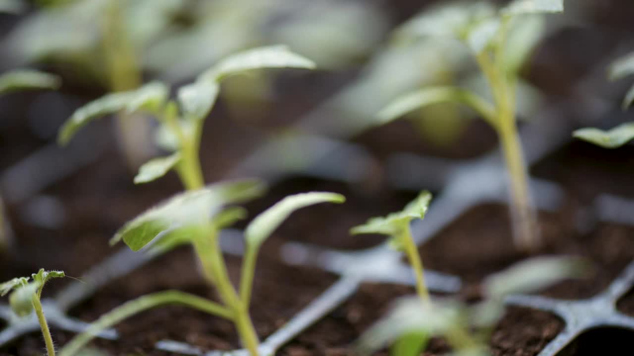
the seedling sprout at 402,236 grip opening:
1.4 cm.
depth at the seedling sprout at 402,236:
16.8 cm.
